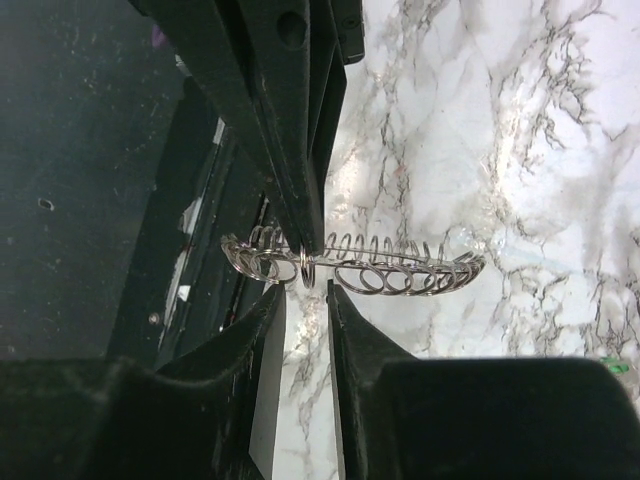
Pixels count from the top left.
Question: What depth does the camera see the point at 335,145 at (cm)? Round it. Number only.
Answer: 37

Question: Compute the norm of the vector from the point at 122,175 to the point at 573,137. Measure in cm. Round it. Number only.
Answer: 44

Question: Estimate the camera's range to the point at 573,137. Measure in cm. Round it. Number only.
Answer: 32

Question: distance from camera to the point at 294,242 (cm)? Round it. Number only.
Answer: 15

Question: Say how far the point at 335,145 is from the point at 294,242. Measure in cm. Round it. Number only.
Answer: 24

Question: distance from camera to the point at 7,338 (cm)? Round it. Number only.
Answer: 45

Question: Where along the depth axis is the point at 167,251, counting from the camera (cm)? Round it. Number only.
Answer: 41

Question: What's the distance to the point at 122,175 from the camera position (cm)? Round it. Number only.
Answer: 43

